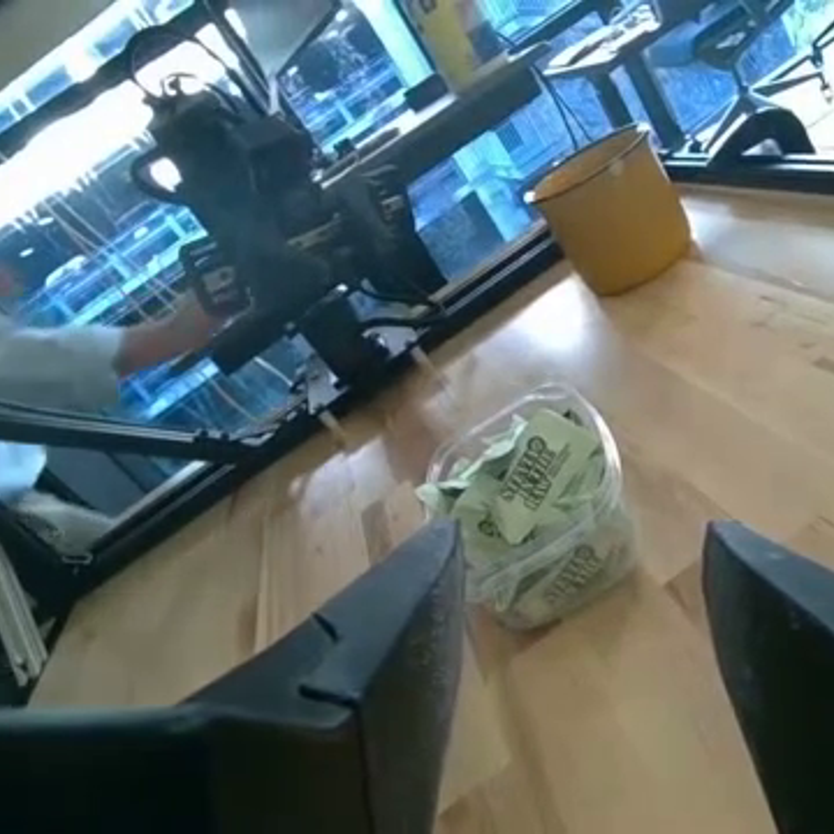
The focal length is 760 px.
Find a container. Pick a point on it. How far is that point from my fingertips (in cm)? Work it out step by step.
Where the fingertips would meet: at (589, 548), depth: about 10.9 cm
Container: at (605, 198), depth: about 56.4 cm
Forward = object depth - fingertip depth = 56.4 - 10.9 = 45.5 cm
Right of the fingertips: about 5.6 cm
Down from the fingertips: about -18.5 cm
Distance = sqrt(forward^2 + right^2 + down^2) = sqrt(45.5^2 + 5.6^2 + (-18.5)^2) = 49.4 cm
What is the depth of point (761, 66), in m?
2.981
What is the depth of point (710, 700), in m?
0.265
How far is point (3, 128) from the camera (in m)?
2.822
